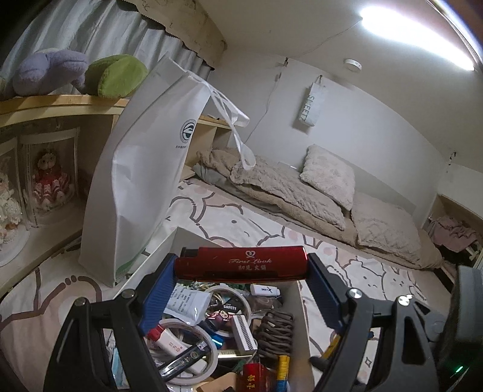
To place the white box at column 292, row 306 at the tall white paper bag at column 141, row 161, the robot would have to move it horizontally to the left in the image.
From the camera's view, relative to the red lighter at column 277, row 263, the tall white paper bag at column 141, row 161 is on the left.
Sliding the tall white paper bag at column 141, row 161 over to the red lighter would move it in the image in this vertical direction: down.
Vertical direction of the white box at column 292, row 306 from the tall white paper bag at column 141, row 161 in the frame: down
Pushing the white box at column 292, row 306 to the red lighter moves it, in depth from the camera, closer
